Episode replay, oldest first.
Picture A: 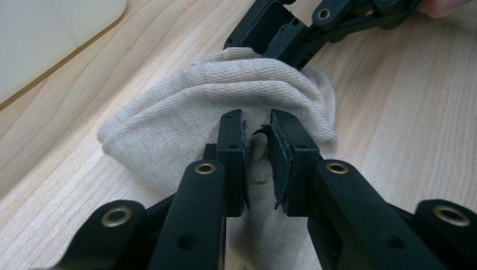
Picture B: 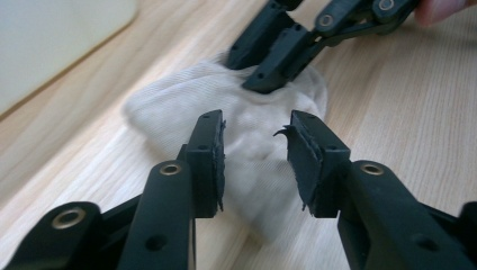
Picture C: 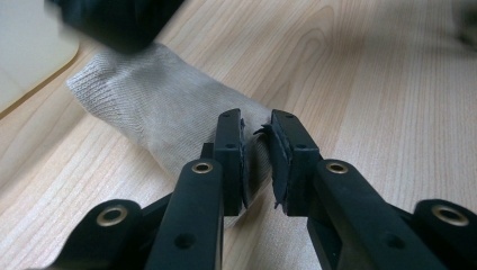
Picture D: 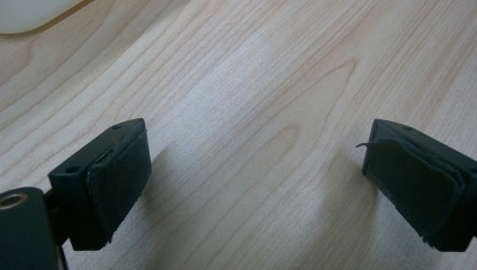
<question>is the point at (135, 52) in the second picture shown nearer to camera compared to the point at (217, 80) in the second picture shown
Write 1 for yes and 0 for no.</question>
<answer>0</answer>
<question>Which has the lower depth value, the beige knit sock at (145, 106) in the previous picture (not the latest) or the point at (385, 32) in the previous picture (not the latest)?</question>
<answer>The beige knit sock at (145, 106) in the previous picture (not the latest)</answer>
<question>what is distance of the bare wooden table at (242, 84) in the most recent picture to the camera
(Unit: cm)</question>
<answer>~11.5 cm</answer>
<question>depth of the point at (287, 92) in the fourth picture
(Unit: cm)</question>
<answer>~11.4 cm</answer>
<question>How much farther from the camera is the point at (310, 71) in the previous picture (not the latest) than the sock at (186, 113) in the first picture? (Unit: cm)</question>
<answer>7.0 cm</answer>
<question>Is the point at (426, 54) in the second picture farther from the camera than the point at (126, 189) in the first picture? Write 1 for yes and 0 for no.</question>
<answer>1</answer>
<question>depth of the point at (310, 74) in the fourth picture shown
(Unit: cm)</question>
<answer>~11.8 cm</answer>
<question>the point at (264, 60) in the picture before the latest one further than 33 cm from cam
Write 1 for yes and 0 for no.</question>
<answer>0</answer>
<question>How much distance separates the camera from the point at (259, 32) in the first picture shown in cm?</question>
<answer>~12.4 cm</answer>
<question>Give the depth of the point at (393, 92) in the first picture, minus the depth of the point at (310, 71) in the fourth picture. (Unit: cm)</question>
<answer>3.0 cm</answer>
